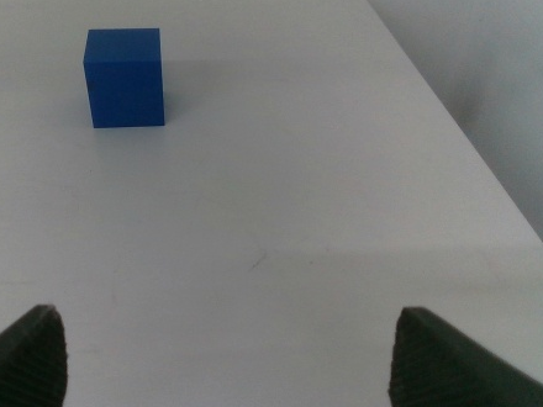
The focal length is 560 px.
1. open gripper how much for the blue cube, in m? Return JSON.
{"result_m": 0.051}
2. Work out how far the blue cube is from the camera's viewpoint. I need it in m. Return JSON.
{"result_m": 0.371}
